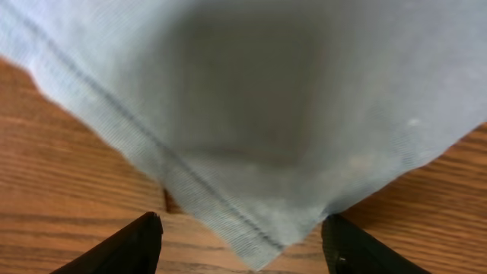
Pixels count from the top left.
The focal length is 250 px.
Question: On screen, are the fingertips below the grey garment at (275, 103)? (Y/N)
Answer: Y.

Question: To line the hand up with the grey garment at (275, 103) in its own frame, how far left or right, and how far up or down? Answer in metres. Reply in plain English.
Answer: The gripper should go 0.011m right and 0.047m up.

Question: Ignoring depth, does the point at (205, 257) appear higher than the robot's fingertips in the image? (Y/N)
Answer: N.

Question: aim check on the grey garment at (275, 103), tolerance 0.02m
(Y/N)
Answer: N

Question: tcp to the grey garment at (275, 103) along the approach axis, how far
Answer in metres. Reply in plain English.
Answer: Still 0.005m.

